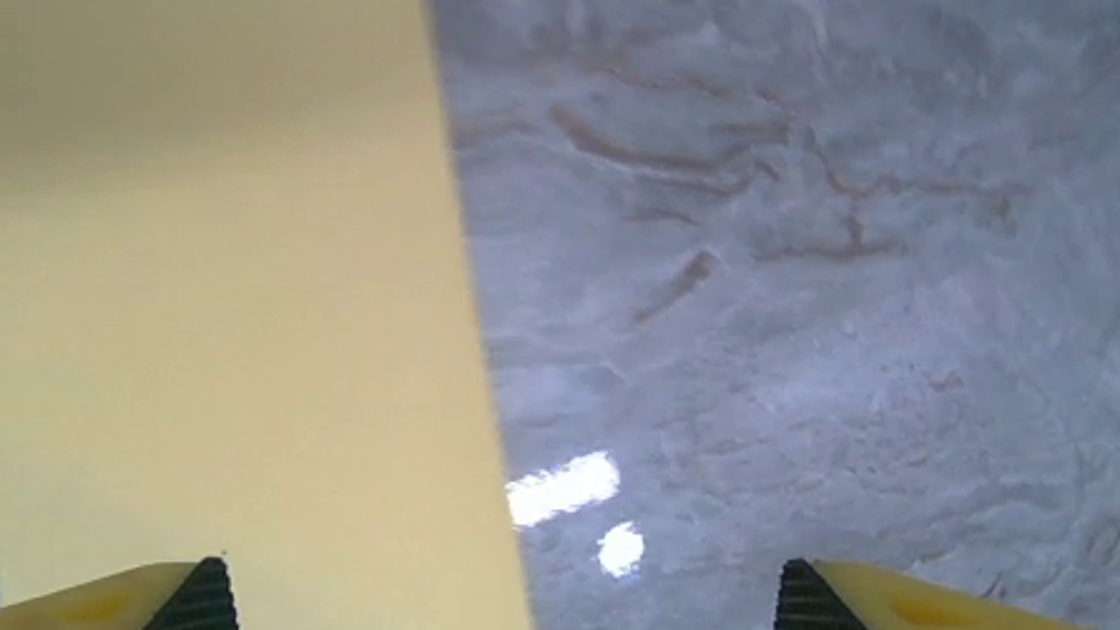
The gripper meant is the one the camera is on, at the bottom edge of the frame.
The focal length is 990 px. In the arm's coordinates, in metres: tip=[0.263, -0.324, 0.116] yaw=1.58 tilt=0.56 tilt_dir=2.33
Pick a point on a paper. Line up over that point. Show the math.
Paper: at (131, 6)
Going straight down, the gripper lands at: (281, 394)
Gap right in the picture ≈ -0.024 m
Gap up in the picture ≈ 0.071 m
Picture right, in the arm's axes = (cos(yaw), sin(yaw)) = (cos(1.58), sin(1.58)) = (-0.009, 1.000)
Picture up, in the arm's axes = (-sin(yaw), cos(yaw)) = (-1.000, -0.009)
Move = gap right × picture right + gap up × picture up = -0.024 × (-0.009, 1.000) + 0.071 × (-1.000, -0.009) = (-0.071, -0.025) m
New position = tip + move = (0.263, -0.324) + (-0.071, -0.025) = (0.192, -0.349) m
Distance to move = √((-0.071)² + (-0.025)²) = 0.075 m
Lined up before the move (within 0.02 m)? 0.075 ≥ 0.02, so no
